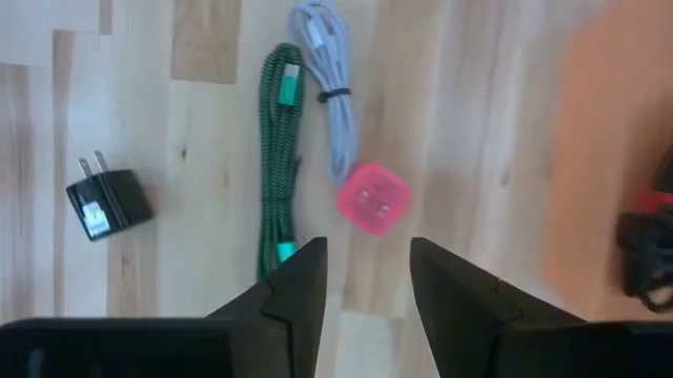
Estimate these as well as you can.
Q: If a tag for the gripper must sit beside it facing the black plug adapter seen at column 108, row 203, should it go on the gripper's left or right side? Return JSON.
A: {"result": "left"}
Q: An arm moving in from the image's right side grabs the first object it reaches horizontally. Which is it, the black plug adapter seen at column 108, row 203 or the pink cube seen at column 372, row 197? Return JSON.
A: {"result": "the pink cube"}
